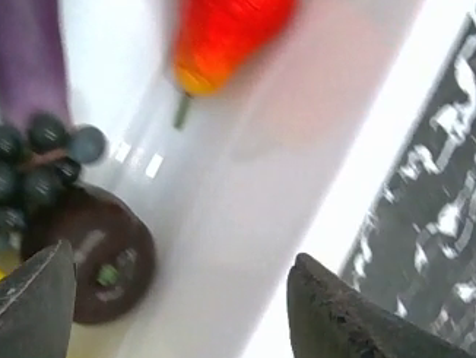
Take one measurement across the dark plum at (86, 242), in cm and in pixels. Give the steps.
True size ≈ 5.7 cm
Edge pixels: (57, 205), (136, 304)
Apparent size = √((136 - 57)² + (304 - 205)²) = 127 px
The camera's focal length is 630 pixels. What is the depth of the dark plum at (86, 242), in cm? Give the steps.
Distance = focal length × true size / apparent size = 630 × 5.7 / 127 = 28.3 cm
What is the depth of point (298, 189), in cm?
22.5
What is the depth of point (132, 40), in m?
0.326
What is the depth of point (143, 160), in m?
0.333
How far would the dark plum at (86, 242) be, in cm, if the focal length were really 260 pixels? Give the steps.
Distance = focal length × true size / apparent size = 260 × 5.7 / 127 = 11.7 cm
